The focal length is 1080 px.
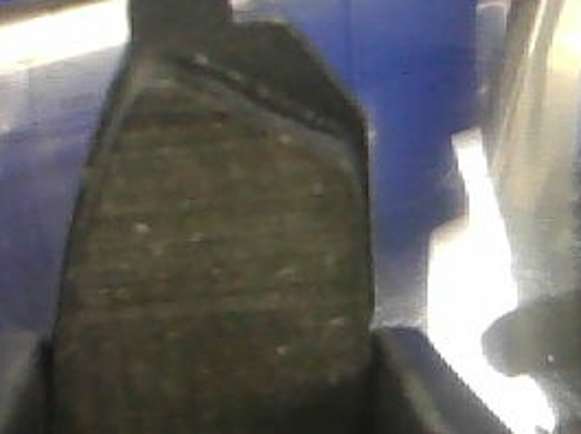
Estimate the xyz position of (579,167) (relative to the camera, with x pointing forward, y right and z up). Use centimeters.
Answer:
(61.7, 16.0, 2.8)

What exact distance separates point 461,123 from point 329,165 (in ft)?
1.79

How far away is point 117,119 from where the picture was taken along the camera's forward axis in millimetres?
100

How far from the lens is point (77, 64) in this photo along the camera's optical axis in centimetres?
63.5

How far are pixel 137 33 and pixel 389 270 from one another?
423 millimetres

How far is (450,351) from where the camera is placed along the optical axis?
1.598ft

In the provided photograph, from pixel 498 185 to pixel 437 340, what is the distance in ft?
0.44

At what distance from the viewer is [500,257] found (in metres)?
0.55

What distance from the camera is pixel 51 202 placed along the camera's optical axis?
0.53 m

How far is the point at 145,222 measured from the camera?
0.10 meters

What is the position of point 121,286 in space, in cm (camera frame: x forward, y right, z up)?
(10.5, -1.6, -0.7)

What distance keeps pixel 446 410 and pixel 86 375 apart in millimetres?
35

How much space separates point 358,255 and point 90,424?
3.1cm

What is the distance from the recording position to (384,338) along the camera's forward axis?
0.11 metres

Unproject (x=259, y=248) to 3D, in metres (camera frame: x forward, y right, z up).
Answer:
(0.105, -0.003, -0.003)

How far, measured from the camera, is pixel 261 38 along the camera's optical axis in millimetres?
108

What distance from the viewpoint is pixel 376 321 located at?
49.7cm
